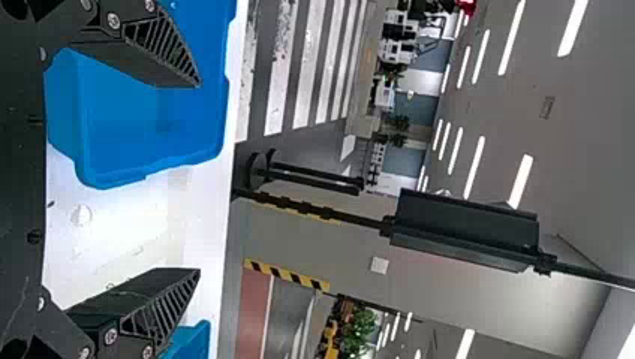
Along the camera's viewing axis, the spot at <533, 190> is 3.66 metres out.
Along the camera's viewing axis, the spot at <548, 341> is 2.37 metres out.
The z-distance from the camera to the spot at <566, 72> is 3.52 metres.
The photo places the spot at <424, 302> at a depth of 2.54 metres.
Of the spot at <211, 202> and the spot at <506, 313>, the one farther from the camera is the spot at <506, 313>.
